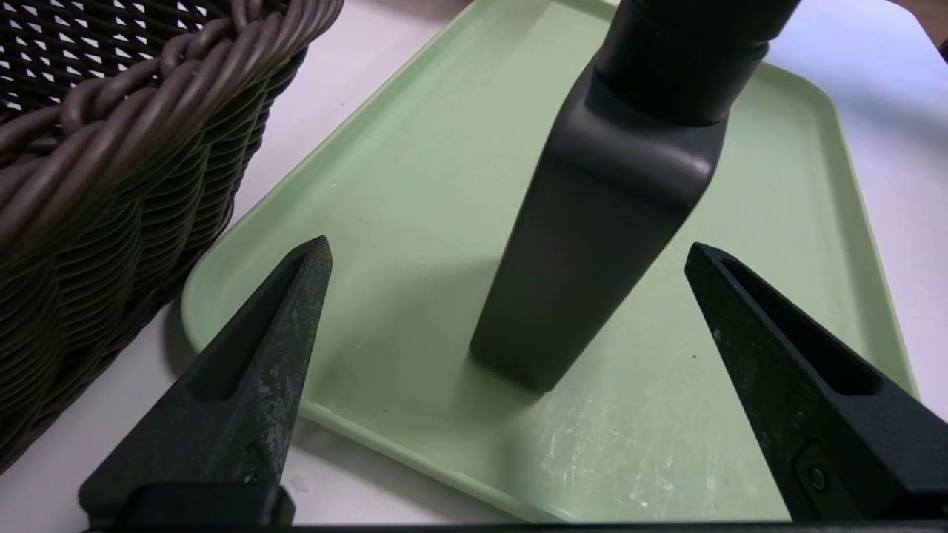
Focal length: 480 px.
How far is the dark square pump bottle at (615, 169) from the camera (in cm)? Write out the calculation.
True size ≈ 3.2 cm
Edges: (549, 137), (692, 208)
Apparent size = √((692 - 549)² + (208 - 137)²) = 160 px
Distance = focal length × true size / apparent size = 480 × 3.2 / 160 = 9.6 cm
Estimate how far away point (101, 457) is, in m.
0.131
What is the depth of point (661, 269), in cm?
22.0
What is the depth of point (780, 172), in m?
0.295
